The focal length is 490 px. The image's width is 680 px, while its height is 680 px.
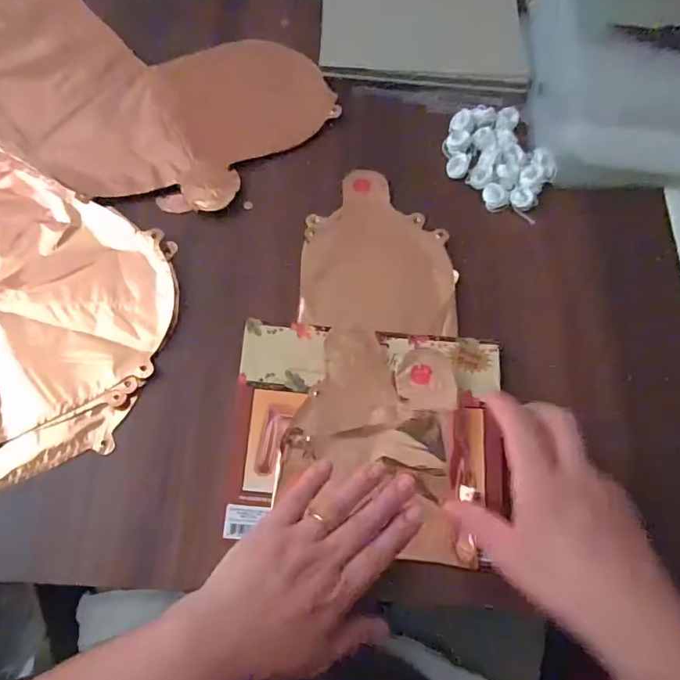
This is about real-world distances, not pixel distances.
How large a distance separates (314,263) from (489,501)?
22.4 centimetres

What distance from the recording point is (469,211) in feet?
1.454

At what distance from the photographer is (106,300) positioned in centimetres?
37.1

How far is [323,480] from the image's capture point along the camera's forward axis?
1.075 feet

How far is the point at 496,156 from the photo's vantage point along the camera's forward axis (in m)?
0.459

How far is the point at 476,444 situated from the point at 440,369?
6.0 cm

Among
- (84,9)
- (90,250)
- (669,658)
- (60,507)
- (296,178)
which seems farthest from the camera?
(84,9)

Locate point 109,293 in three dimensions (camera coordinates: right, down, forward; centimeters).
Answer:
(-18.0, -3.5, 37.3)

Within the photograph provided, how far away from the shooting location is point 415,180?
45.1 cm

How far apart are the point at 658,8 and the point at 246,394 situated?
537 mm

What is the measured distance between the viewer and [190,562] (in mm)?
301

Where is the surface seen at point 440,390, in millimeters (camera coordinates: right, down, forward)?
(72, 38, 359)

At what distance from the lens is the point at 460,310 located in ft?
1.313

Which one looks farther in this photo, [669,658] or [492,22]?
[492,22]

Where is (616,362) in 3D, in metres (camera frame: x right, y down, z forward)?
(0.210, 0.020, 0.395)

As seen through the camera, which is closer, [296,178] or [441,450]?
[441,450]

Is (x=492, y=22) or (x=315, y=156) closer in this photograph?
(x=315, y=156)

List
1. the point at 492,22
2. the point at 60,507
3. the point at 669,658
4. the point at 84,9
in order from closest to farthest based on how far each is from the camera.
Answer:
1. the point at 669,658
2. the point at 60,507
3. the point at 84,9
4. the point at 492,22

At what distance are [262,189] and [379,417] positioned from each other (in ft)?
0.728

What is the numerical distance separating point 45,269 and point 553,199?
0.432 m

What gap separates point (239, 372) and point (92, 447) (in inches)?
4.58

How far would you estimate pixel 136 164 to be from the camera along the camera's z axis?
0.422 metres

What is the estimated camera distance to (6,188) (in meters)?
0.404
